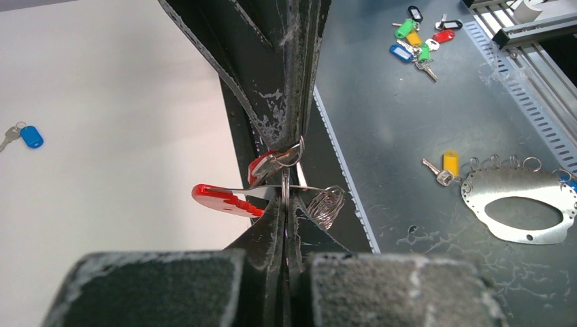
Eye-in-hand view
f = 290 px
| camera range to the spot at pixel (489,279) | 15 inches |
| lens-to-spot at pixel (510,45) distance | 22 inches |
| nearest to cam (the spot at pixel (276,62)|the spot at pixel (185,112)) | the spot at pixel (276,62) |
